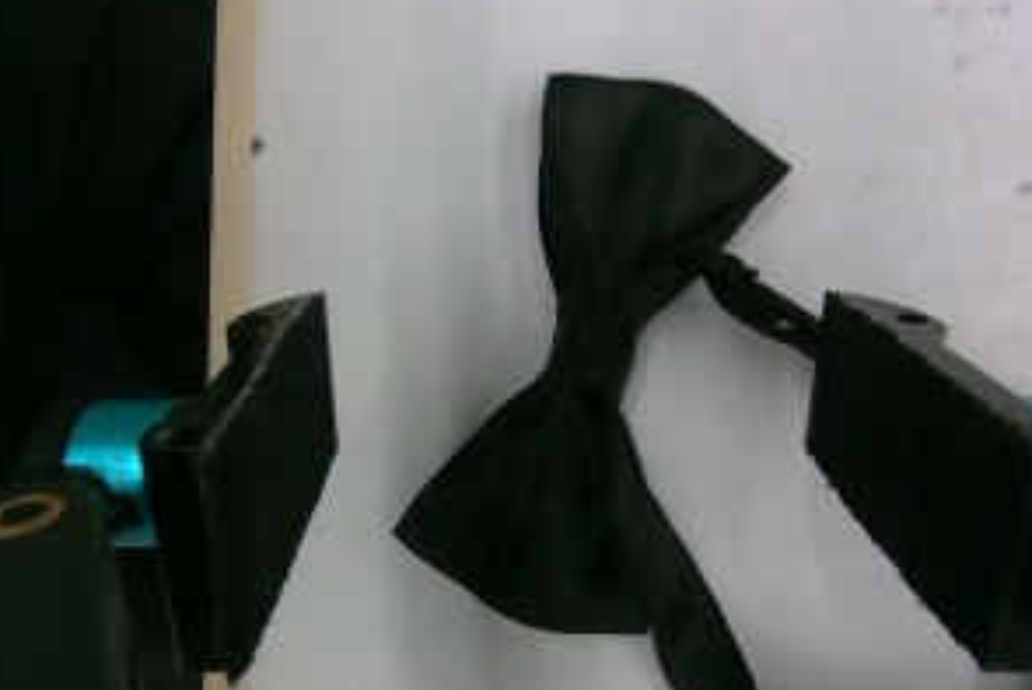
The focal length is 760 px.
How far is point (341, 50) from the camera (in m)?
0.162
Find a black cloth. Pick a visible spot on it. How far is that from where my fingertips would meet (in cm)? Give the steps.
Where the fingertips would meet: pixel (553, 357), depth ≈ 11.2 cm
Black cloth: pixel (536, 520), depth ≈ 13.0 cm
Ahead = object depth − fingertip depth = 13.0 − 11.2 = 1.8 cm
Right of the fingertips ≈ -0.1 cm
Down from the fingertips ≈ 2.9 cm
Total distance = √(ahead² + right² + down²) = √(1.8² + (-0.1)² + 2.9²) = 3.4 cm
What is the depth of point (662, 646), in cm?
13.3
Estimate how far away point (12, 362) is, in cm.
29.4
